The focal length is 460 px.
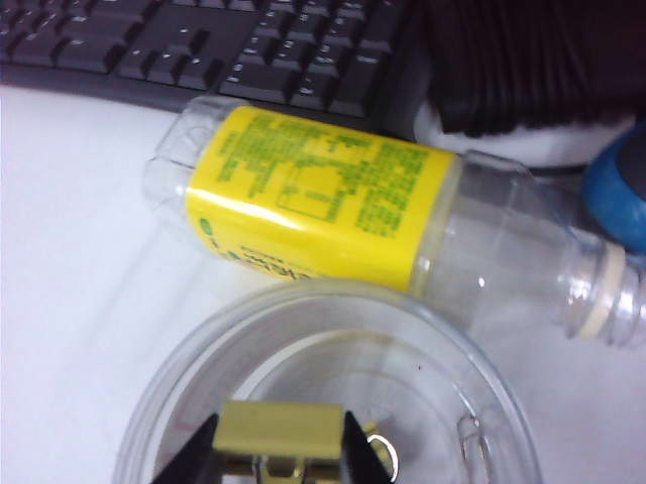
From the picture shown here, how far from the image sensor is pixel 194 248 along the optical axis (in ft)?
0.714

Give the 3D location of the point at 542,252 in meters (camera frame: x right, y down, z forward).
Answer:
(0.065, 0.004, 0.141)

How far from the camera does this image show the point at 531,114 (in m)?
0.195

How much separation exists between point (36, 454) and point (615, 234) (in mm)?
235

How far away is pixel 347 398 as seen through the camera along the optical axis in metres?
0.172

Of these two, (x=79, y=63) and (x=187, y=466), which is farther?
(x=79, y=63)

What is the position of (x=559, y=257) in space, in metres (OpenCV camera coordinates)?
(0.071, 0.005, 0.142)

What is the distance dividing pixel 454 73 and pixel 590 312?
116 mm

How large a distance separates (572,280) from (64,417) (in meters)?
0.199

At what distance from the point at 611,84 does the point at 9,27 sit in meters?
0.334

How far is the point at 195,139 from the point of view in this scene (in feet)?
0.556

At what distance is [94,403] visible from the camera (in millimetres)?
191

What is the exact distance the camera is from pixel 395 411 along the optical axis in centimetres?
16.7

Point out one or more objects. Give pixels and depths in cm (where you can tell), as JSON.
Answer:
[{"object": "pale-yellow clip", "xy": [281, 433], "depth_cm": 8.5}, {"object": "round transparent plastic box", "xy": [173, 394]}]

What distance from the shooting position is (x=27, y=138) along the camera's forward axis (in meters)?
0.270

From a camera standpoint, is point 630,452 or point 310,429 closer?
point 310,429

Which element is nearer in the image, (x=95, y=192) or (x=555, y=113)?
(x=555, y=113)

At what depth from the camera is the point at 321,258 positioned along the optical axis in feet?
0.487
